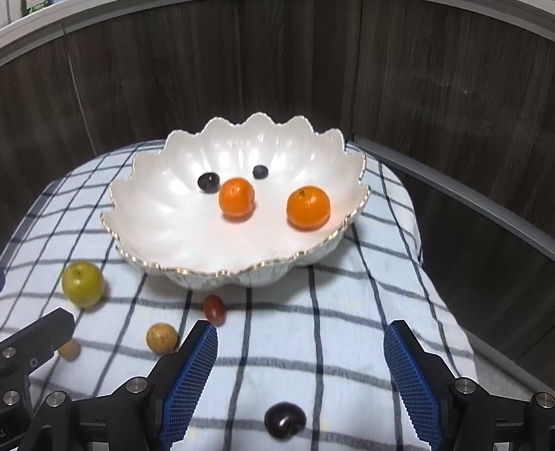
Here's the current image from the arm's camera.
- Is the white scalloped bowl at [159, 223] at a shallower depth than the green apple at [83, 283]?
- no
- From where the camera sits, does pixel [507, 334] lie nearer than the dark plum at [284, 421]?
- no
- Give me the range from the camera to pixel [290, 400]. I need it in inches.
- The camera is 7.7 inches from pixel [290, 400].
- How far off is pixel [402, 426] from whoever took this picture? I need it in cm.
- Maybe 16.5 centimeters.
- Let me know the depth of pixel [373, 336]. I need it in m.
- Roughly 0.227 meters.
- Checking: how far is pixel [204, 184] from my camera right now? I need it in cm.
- That's 37.3 centimeters.
